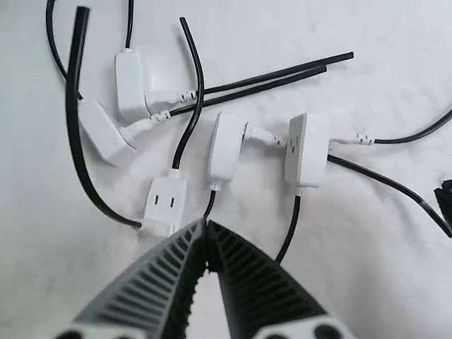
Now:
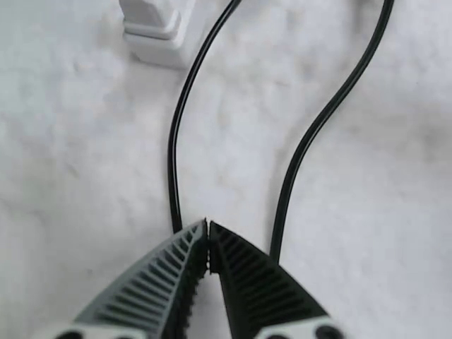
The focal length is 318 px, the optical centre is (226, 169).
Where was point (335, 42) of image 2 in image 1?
[268, 222]
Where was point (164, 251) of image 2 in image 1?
on the gripper
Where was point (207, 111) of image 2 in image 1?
hidden
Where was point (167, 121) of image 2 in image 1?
hidden
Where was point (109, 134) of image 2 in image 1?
hidden
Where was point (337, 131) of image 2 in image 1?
hidden
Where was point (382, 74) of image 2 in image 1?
[298, 243]
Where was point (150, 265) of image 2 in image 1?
on the gripper
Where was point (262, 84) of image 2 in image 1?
hidden
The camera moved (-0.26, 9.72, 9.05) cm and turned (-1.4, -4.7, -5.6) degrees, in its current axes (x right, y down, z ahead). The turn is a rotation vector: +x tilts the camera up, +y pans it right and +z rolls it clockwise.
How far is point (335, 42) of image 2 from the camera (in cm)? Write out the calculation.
In image 1: (268, 222)
Lens distortion: small
With the camera's turn undone = (268, 222) rotated by (1.4, 4.7, 5.6) degrees = (290, 220)
Shift in y = 220 - 42 = 178 px
Pixels from centre = 220 - 169 = 51 px
Depth = (focal length * move down - pixels from centre * move ahead) / shift = (318 * 9.72 - 51 * 9.05) / 178 = (3090.96 - 461.55) / 178 = 2629.41 / 178 = 14.8 cm
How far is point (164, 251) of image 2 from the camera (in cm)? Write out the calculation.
In image 1: it moves with the camera, so can't triangulate
Estimated depth ~ 10.3 cm
